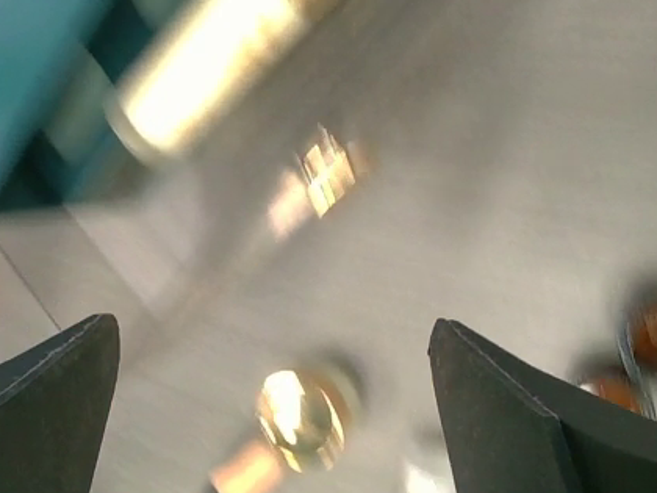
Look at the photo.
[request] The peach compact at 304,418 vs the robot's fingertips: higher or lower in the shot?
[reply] lower
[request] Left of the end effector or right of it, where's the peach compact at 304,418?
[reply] right
